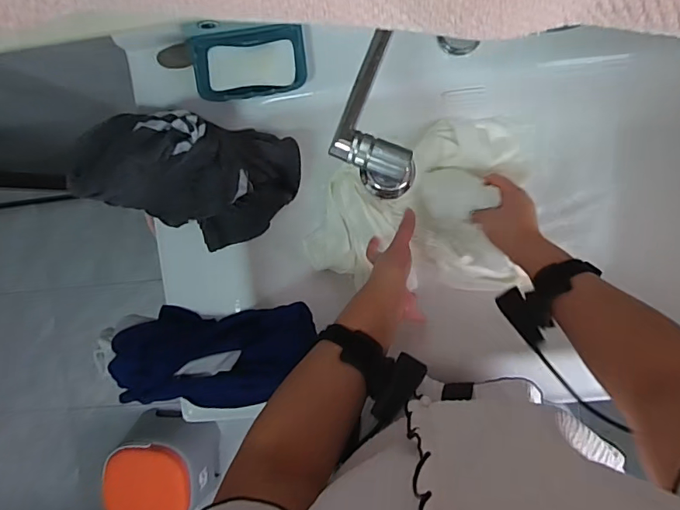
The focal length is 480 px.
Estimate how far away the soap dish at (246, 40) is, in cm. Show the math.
Endpoints: (193, 71), (306, 54)
Physical size ≈ 13.3 cm
Apparent size = √((306 - 193)² + (71 - 54)²) = 114 px
Distance = focal length · physical size / apparent size = 480 · 13.3 / 114 = 56.0 cm
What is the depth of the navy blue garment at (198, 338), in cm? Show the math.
Endpoints: (110, 343), (317, 337)
Physical size ≈ 25.2 cm
Apparent size = √((317 - 110)² + (343 - 337)²) = 207 px
Distance = focal length · physical size / apparent size = 480 · 25.2 / 207 = 58.4 cm
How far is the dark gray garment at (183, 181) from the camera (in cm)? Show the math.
Endpoints: (75, 147), (290, 202)
Physical size ≈ 26.7 cm
Apparent size = √((290 - 75)² + (202 - 147)²) = 222 px
Distance = focal length · physical size / apparent size = 480 · 26.7 / 222 = 57.7 cm
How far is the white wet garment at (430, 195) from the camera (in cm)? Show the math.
Endpoints: (313, 267), (519, 268)
Physical size ≈ 28.7 cm
Apparent size = √((519 - 313)² + (268 - 267)²) = 206 px
Distance = focal length · physical size / apparent size = 480 · 28.7 / 206 = 66.9 cm
